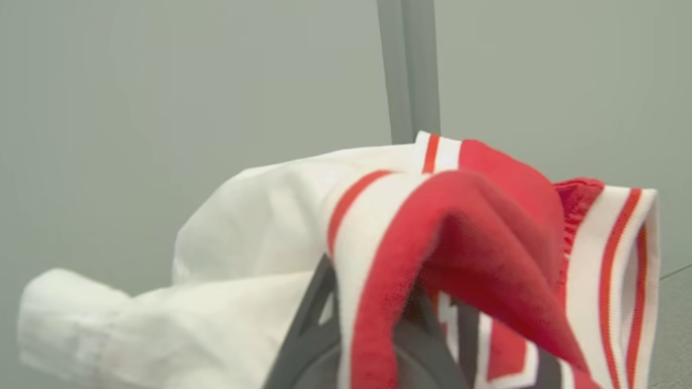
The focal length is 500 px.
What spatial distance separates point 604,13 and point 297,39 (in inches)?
16.78

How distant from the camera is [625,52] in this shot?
0.692 metres

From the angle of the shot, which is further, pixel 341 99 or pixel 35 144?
pixel 341 99

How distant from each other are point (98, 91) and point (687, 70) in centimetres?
79.2

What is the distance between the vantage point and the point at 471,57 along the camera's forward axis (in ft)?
2.006

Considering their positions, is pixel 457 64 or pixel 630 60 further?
pixel 630 60

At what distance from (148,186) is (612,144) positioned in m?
0.649

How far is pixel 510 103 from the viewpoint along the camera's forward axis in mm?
658

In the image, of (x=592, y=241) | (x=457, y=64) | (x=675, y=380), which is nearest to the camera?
(x=592, y=241)

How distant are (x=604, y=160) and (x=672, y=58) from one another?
0.170 meters

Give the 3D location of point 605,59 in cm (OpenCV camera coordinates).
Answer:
(35.3, -18.4, 68.5)

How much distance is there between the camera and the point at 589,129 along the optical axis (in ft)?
2.356

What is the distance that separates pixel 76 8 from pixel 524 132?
0.540 meters

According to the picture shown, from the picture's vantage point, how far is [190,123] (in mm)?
483

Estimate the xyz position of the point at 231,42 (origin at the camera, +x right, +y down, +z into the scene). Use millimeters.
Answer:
(-106, -142, 473)

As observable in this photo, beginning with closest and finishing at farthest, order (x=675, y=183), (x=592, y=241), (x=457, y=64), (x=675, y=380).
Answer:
(x=592, y=241) → (x=675, y=380) → (x=457, y=64) → (x=675, y=183)

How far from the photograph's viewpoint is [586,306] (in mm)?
151

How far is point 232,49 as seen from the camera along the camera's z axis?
1.561 feet

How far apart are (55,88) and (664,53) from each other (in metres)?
0.770

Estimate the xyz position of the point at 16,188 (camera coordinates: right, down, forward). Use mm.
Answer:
(-298, -5, 445)

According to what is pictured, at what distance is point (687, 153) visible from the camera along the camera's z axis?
806mm

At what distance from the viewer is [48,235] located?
0.463 m

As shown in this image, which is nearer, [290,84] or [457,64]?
[290,84]
